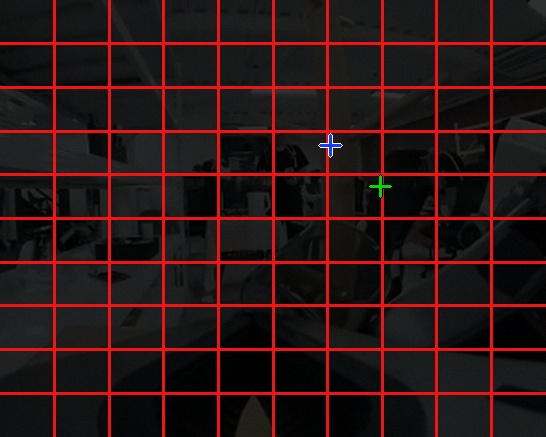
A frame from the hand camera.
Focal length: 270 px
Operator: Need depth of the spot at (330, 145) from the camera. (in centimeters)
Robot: 16 centimeters.
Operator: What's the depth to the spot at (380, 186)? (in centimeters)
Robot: 117 centimeters.
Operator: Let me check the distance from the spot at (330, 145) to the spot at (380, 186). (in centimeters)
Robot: 110 centimeters.
